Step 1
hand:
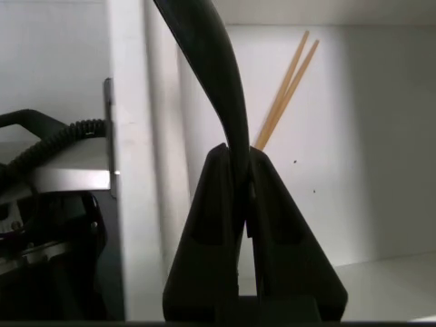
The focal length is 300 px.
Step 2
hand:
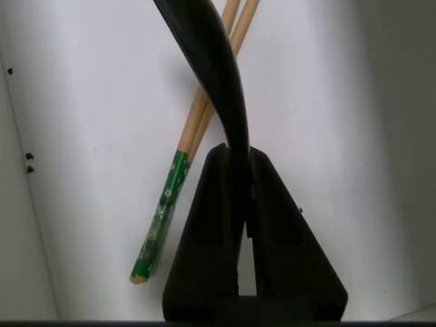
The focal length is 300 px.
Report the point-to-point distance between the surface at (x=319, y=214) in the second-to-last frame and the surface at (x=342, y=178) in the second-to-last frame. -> around 45 mm
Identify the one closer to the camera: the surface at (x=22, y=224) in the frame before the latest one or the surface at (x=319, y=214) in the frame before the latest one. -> the surface at (x=319, y=214) in the frame before the latest one
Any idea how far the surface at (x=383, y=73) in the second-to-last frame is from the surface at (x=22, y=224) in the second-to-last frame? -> around 506 mm
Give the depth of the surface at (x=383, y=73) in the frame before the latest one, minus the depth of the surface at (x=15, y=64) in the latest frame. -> 161 mm
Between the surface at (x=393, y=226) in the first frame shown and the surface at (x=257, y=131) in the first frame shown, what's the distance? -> around 173 mm
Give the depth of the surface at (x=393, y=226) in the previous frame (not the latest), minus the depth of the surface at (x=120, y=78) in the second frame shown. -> 150 mm
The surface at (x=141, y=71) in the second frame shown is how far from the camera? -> around 157 mm
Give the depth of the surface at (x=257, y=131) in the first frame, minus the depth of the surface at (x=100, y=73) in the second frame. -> 145 mm
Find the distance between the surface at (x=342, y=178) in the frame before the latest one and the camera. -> around 307 mm
